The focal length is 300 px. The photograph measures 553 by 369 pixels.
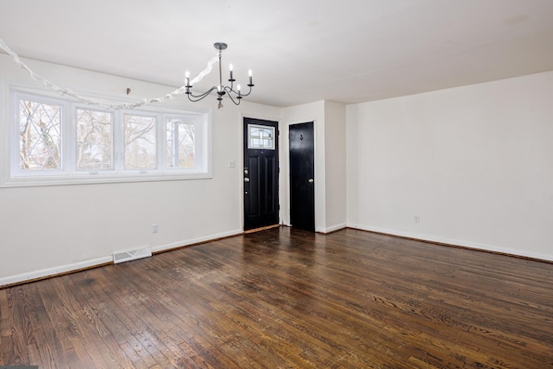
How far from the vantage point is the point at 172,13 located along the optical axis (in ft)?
7.62

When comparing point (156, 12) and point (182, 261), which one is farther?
point (182, 261)

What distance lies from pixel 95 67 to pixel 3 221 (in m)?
1.96

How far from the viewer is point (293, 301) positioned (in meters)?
2.79

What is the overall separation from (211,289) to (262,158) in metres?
3.18

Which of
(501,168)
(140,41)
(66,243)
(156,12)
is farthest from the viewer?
(501,168)

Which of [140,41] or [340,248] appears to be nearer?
[140,41]

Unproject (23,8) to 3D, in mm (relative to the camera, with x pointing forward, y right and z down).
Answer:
(2245, -1886, -1307)

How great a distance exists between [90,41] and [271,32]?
1710 mm

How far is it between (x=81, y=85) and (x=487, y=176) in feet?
18.0

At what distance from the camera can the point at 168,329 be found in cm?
233

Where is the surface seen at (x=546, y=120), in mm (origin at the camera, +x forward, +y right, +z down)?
(3937, 3416, -813)

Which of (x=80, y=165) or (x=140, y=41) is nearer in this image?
(x=140, y=41)

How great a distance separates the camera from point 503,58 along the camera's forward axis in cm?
339

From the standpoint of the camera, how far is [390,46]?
9.89 ft

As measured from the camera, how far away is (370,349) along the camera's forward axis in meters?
2.09

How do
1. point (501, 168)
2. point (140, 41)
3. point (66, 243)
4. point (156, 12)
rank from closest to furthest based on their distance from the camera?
point (156, 12) < point (140, 41) < point (66, 243) < point (501, 168)

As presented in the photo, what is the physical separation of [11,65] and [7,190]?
1.31 metres

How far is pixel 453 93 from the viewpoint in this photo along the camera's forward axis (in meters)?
4.65

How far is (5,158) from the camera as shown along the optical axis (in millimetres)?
3126

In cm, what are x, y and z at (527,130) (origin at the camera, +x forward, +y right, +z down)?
(406, 329, -71)

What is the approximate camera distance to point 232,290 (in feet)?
9.99

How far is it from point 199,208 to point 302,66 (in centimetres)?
265
